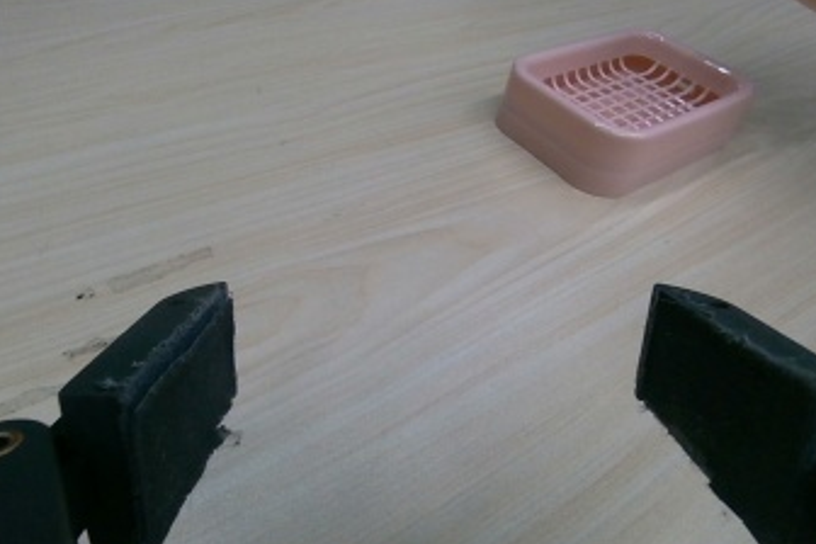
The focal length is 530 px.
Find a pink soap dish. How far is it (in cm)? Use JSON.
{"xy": [620, 105], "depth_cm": 28.8}
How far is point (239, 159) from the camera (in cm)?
25.4
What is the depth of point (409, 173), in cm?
25.9
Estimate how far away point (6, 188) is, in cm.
22.7
